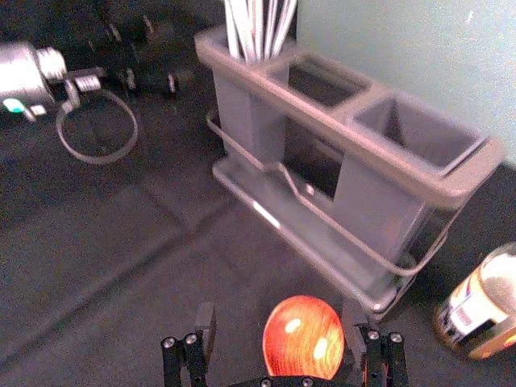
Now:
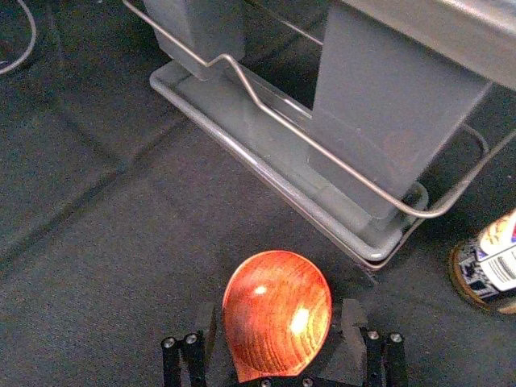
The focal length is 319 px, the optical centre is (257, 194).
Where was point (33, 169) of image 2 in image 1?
[122, 227]
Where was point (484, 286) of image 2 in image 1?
[455, 333]
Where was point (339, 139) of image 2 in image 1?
[350, 221]
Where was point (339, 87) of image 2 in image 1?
[350, 190]
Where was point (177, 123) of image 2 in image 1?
[230, 200]
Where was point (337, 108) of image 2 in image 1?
[349, 202]
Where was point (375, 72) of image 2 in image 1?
[371, 185]
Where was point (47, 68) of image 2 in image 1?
[135, 154]
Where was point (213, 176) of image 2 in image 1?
[256, 242]
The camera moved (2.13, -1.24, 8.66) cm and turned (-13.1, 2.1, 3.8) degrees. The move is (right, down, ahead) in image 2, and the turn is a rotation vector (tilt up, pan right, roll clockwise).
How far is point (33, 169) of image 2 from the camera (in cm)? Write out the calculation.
Match in image 1: (122, 227)
Lens distortion: small
Corrected for the turn = (122, 227) rotated by (13.1, -2.1, -3.8) degrees = (108, 163)
Parallax in x = 108 - 33 = 75 px
Pixels from centre = 108 - 257 = -149 px
Depth = (focal length * move right - pixels from centre * move ahead) / parallax = (319 * 2.13 - (-149) * 8.66) / 75 = (679.47 - (-1290.34)) / 75 = 1969.81 / 75 = 26.3 cm
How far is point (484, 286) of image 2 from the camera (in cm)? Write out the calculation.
Match in image 1: (455, 333)
Lens distortion: small
Corrected for the turn = (455, 333) rotated by (13.1, -2.1, -3.8) degrees = (433, 239)
Parallax in x = 433 - 484 = -51 px
Pixels from centre = 433 - 257 = 176 px
Depth = (focal length * move right - pixels from centre * move ahead) / parallax = (319 * 2.13 - 176 * 8.66) / (-51) = (679.47 - 1524.16) / (-51) = -844.69 / (-51) = 16.6 cm
